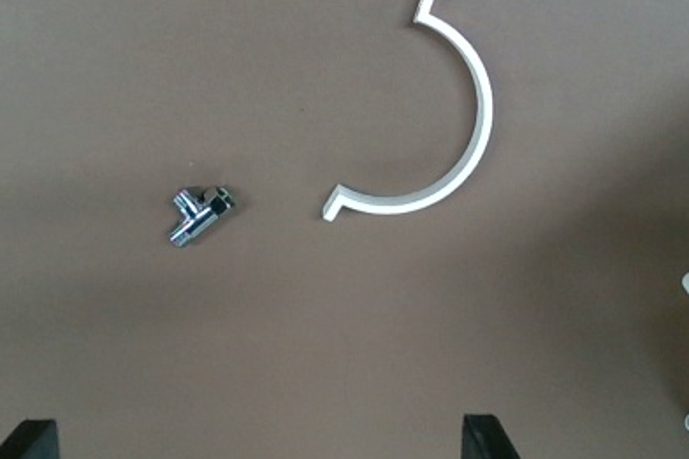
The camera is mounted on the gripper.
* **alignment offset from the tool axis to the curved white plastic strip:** Right: 0.04 m, up: 0.01 m
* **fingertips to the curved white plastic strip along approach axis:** 0.38 m
